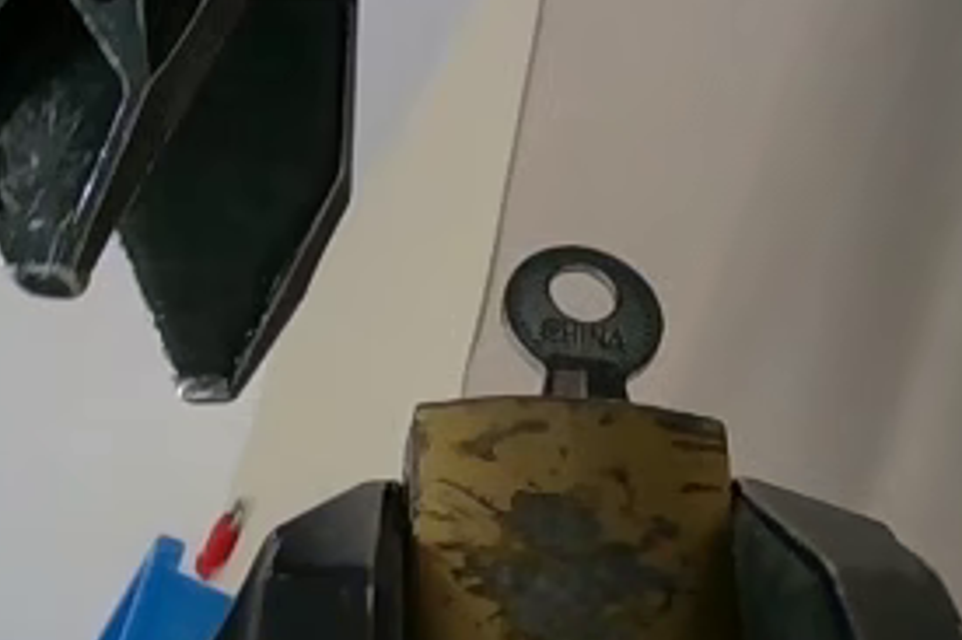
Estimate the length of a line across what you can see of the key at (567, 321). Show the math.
Real size ~ 1.2 cm
Opposite edges: (508, 321), (662, 321)
Apparent size = 662 - 508 = 154 px
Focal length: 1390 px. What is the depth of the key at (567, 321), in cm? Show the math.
Distance from the camera = focal length * real size / apparent size = 1390 * 1.2 / 154 = 10.8 cm
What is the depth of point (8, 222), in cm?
9.7
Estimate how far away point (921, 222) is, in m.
0.210
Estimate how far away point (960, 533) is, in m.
0.173
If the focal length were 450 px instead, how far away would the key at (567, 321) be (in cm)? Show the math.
Distance from the camera = focal length * real size / apparent size = 450 * 1.2 / 154 = 3.5 cm
